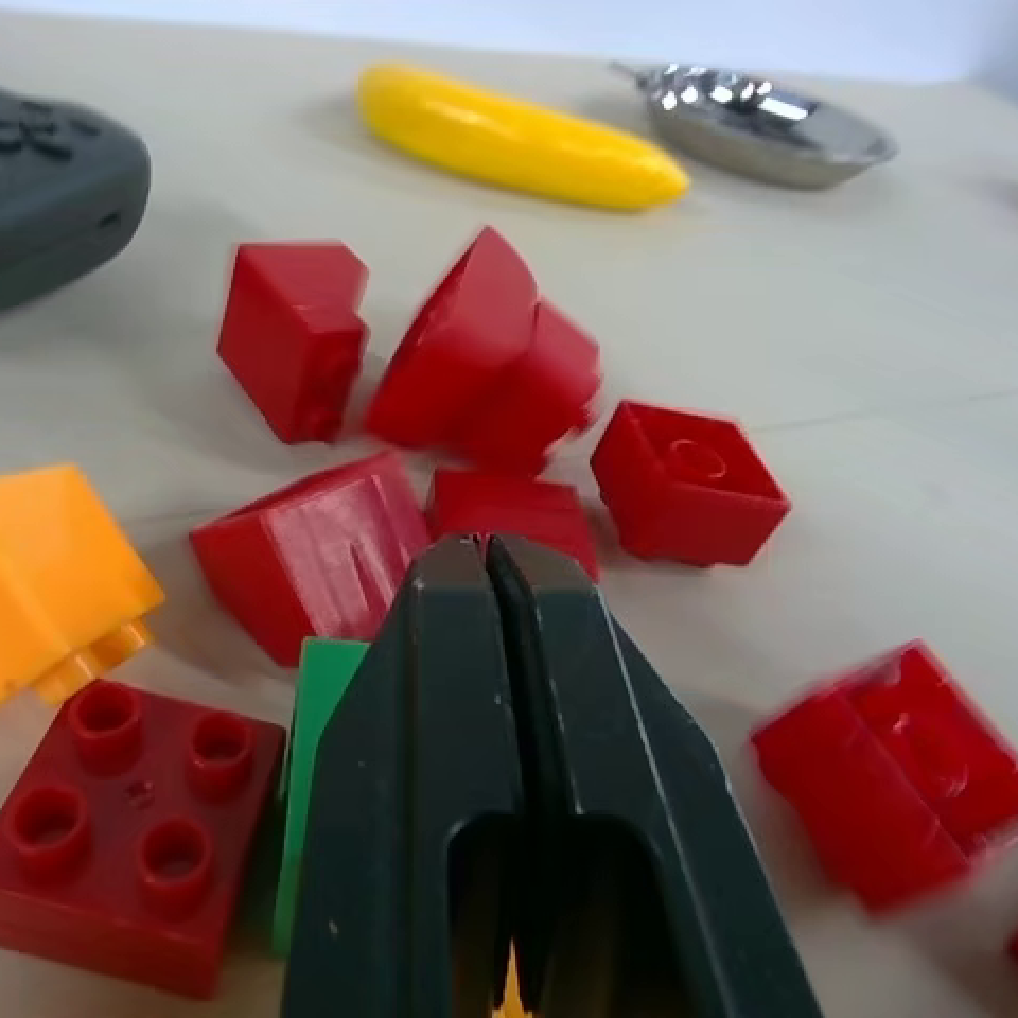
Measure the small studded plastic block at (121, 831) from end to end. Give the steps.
Physical size ≈ 2.9 cm
Opposite edges: (10, 799), (244, 866)
Size in the image = √((244 - 10)² + (866 - 799)²) = 243 px
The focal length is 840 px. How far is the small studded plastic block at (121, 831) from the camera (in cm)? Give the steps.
Distance from the camera = focal length · physical size / size in the image = 840 · 2.9 / 243 = 10.0 cm
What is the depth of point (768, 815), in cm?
14.0
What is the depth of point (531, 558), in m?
0.08
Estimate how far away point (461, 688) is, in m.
0.06
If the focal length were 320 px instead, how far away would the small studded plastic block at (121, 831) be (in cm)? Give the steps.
Distance from the camera = focal length · physical size / size in the image = 320 · 2.9 / 243 = 3.8 cm
